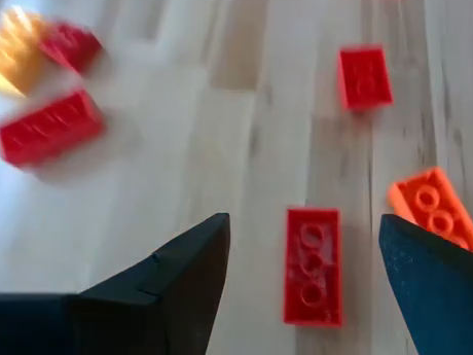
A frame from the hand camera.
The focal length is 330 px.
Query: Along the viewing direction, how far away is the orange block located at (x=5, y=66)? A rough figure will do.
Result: approximately 25 cm
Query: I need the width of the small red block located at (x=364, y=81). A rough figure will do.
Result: approximately 3 cm
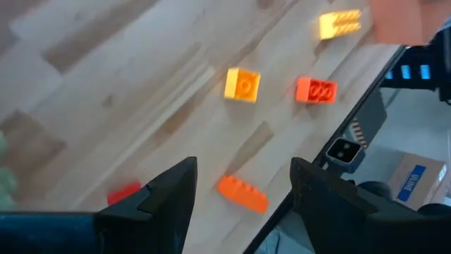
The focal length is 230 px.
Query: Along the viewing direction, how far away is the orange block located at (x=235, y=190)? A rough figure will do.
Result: approximately 28 cm
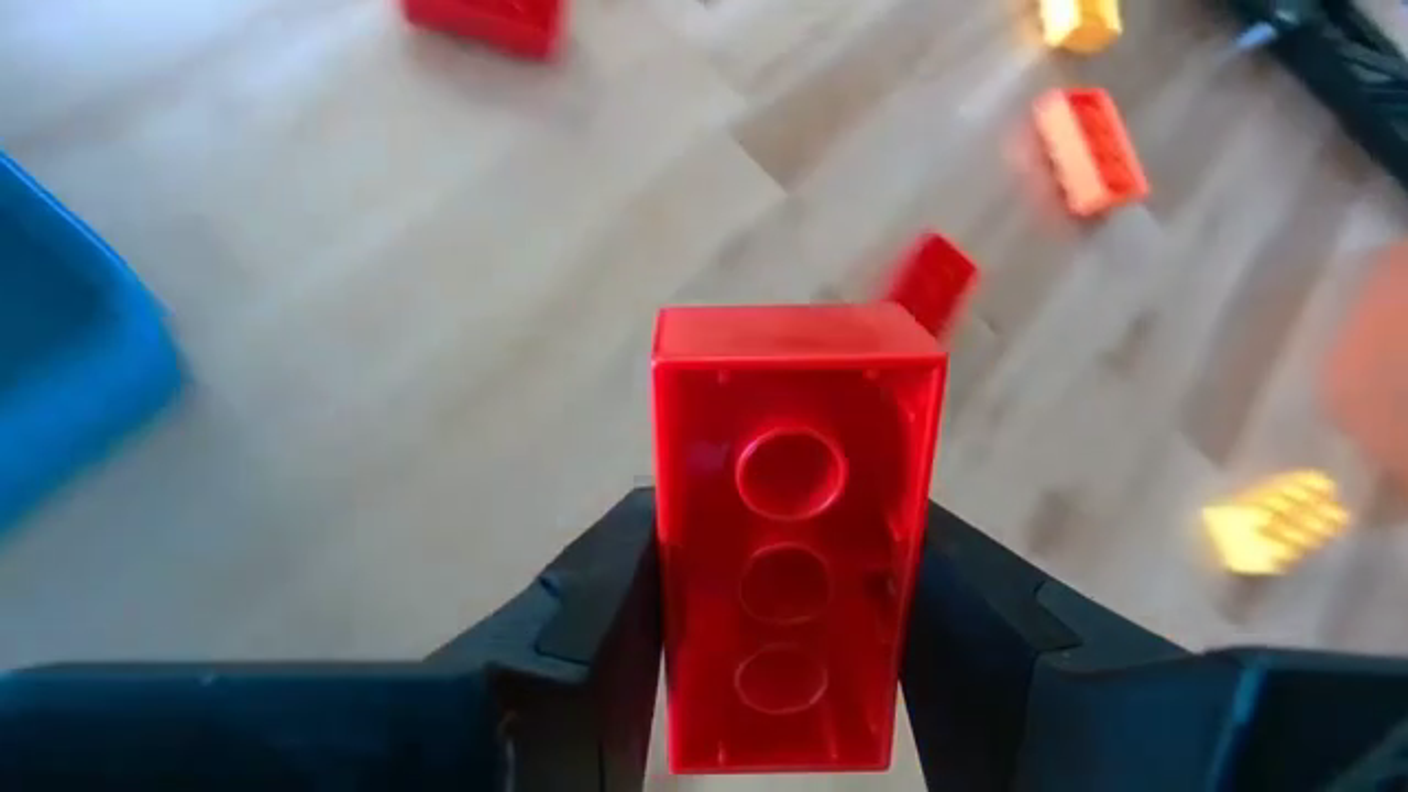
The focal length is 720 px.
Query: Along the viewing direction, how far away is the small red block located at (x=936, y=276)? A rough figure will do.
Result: approximately 32 cm
